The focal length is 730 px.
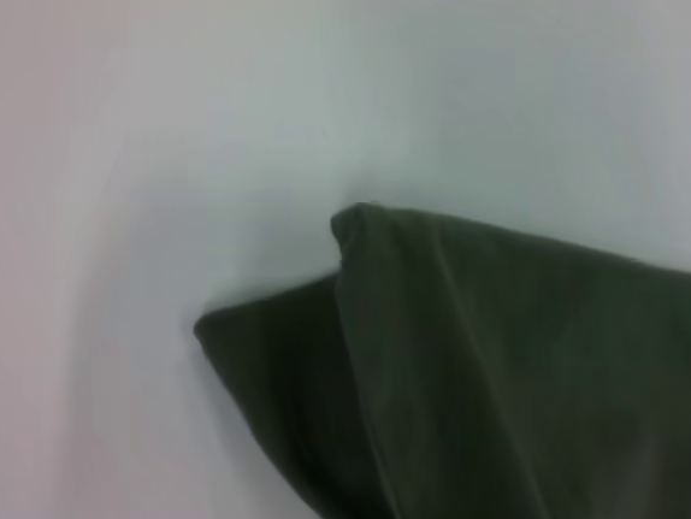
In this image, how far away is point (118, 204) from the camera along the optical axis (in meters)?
0.228

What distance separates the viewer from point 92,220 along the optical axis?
0.730 ft

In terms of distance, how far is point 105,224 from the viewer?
0.224 m

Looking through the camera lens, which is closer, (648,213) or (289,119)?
(289,119)

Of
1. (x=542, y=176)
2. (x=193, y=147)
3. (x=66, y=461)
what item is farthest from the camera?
(x=542, y=176)

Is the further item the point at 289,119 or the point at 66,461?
the point at 289,119

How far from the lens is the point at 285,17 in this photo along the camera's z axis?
0.888 feet

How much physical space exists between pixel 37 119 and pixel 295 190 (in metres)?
0.083

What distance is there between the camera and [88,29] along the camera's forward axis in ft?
0.786

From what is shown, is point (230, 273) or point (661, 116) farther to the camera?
point (661, 116)

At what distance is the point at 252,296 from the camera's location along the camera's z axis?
0.235m

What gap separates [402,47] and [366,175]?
0.193 ft

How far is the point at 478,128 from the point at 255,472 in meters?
0.158

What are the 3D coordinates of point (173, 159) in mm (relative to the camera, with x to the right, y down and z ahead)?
(-56, -32, 239)

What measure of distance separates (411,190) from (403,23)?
0.233 ft

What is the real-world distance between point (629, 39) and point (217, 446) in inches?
10.26

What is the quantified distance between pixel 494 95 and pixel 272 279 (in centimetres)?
12.7

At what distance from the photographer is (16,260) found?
211 mm

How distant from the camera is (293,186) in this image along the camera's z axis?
0.253m

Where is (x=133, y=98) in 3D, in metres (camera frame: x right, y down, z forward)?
(-0.069, -0.052, 0.239)

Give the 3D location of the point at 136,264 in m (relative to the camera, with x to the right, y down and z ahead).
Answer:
(-0.063, 0.001, 0.224)

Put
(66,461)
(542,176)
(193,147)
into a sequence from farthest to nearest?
(542,176) → (193,147) → (66,461)

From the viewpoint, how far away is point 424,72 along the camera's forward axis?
0.289 meters
